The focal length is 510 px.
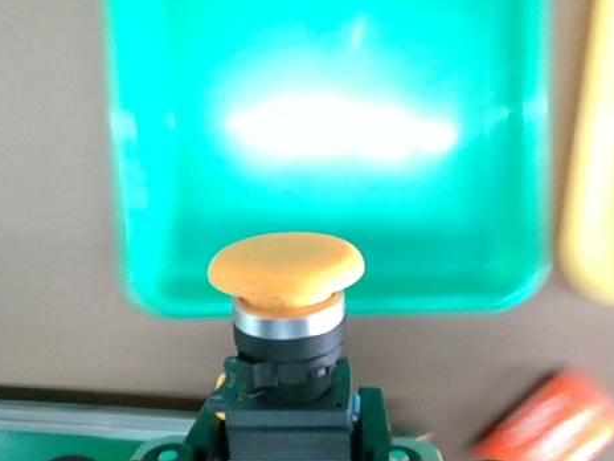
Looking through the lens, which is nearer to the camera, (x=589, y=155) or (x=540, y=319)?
(x=589, y=155)

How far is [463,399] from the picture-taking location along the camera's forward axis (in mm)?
333

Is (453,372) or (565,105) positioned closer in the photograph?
(565,105)

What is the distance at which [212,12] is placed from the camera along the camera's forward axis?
31.6cm

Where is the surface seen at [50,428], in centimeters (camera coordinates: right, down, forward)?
(-13.8, 10.7, 28.2)

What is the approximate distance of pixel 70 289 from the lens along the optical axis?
34.3cm

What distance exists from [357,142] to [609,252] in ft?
0.566

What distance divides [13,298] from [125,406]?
0.102 m

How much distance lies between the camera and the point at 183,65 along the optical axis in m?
0.322

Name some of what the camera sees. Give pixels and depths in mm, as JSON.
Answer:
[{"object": "yellow-capped button", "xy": [285, 272], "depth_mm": 130}]

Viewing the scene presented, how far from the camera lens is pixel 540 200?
294mm

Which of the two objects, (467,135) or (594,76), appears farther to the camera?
(467,135)

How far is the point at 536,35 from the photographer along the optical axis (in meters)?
0.283

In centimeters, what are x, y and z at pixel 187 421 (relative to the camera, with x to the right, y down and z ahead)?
(-6.7, 10.8, 29.2)

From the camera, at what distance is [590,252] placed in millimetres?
292

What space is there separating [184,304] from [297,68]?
160mm

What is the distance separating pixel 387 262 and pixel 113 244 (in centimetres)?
17.7

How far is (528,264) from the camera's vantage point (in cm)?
30.0
